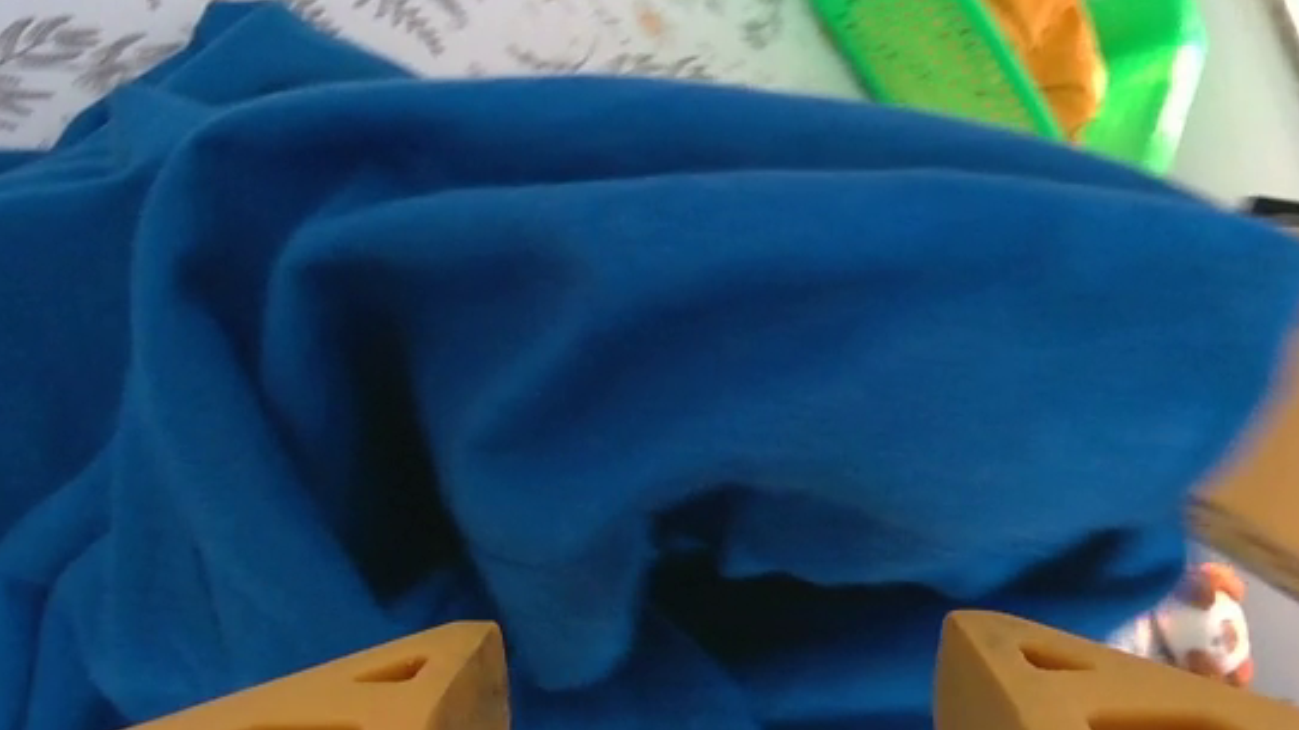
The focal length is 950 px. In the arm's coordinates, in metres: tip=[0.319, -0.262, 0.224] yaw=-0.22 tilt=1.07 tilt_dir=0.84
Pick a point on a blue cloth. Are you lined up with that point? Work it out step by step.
Blue cloth: at (709, 386)
Where the gripper would land if lowered vertically: (553, 680)
Offset right in the image: about -0.001 m
Offset up in the image: about 0.029 m
Image right, in the arm's axes = (cos(yaw), sin(yaw)) = (cos(-0.22), sin(-0.22)) = (0.976, -0.218)
Image up, in the arm's axes = (-sin(yaw), cos(yaw)) = (0.218, 0.976)
Move = offset right * image right + offset up * image up = -0.001 * (0.976, -0.218) + 0.029 * (0.218, 0.976) = (0.005, 0.029) m
Target = tip + move = (0.319, -0.262) + (0.005, 0.029) = (0.324, -0.233) m
Distance to move = sqrt(0.005^2 + 0.029^2) = 0.029 m
Lined up (within 0.02 m)? 0.029 >= 0.02, so no
